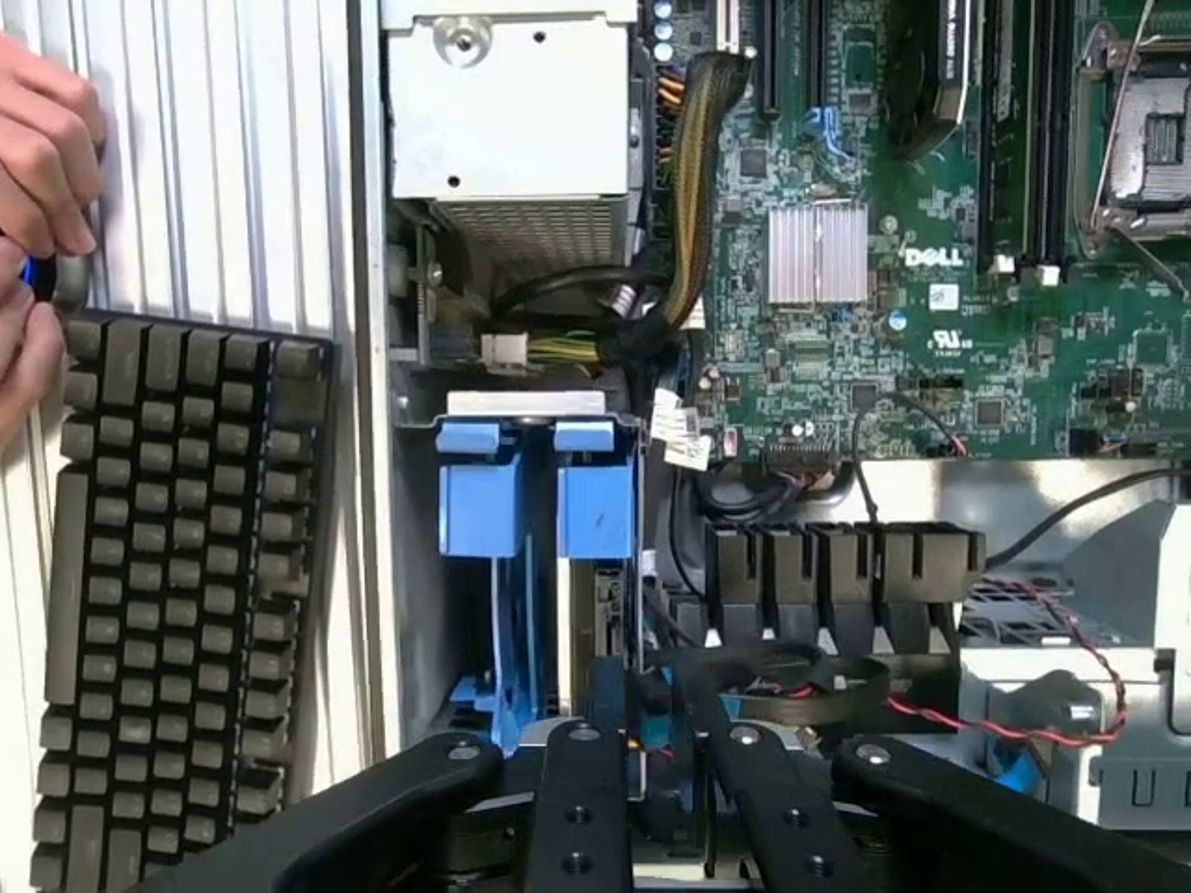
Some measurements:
Looking at the picture, what's the actual width of the finned silver heatsink at pixel <816, 240>? I need it in millimeters. Reply in plain English.
=> For the finned silver heatsink at pixel <816, 240>, the width is 44 millimetres.
From where the camera stands, is the green motherboard or the blue drive cage at pixel <494, 464> closer? Reply in plain English.
=> For the green motherboard versus the blue drive cage at pixel <494, 464>, closer to the camera is the blue drive cage.
What is the depth value of the finned silver heatsink at pixel <816, 240>? I need it in millimeters. Reply in plain English.
=> Measured from the camera, the finned silver heatsink at pixel <816, 240> is 328 millimetres away.
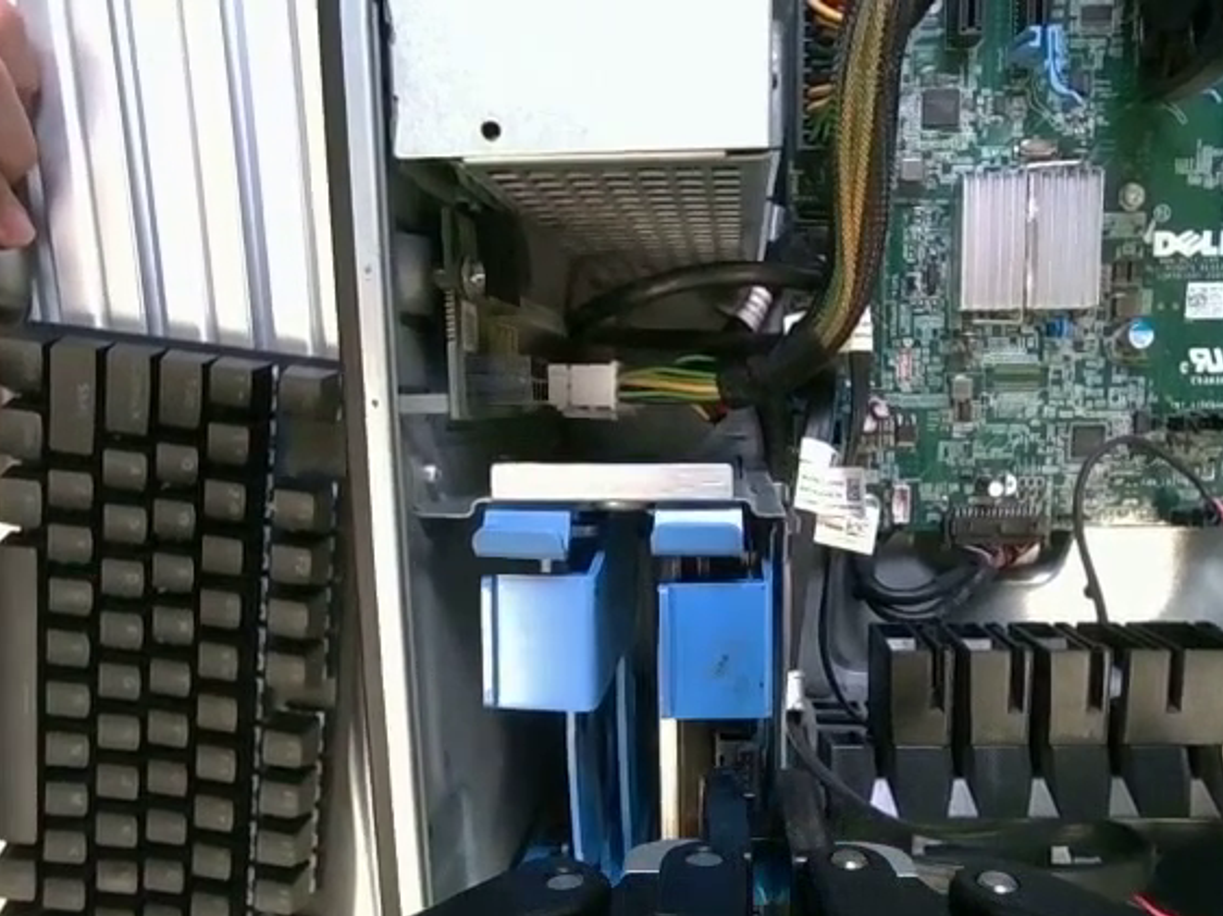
What is the depth value of the black keyboard? I need it in millimeters. Reply in plain English.
=> Measured from the camera, the black keyboard is 299 millimetres away.
